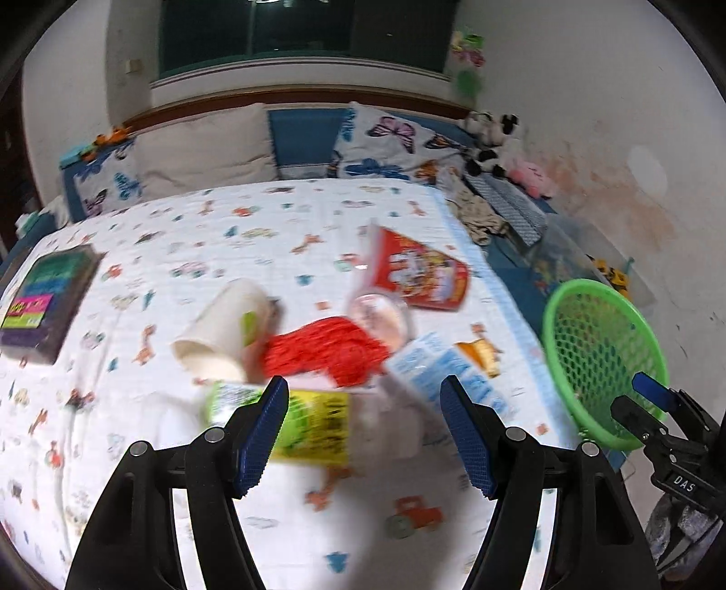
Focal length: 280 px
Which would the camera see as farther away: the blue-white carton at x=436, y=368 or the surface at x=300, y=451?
The blue-white carton at x=436, y=368

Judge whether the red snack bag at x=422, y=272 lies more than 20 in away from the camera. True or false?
False

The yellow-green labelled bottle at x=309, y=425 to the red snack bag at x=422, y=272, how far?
6.7 in

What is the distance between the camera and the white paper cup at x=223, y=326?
7.6 in

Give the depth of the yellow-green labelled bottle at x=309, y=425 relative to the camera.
6.7 in

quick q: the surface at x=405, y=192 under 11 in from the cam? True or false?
False

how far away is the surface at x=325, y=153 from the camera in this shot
42.1 in

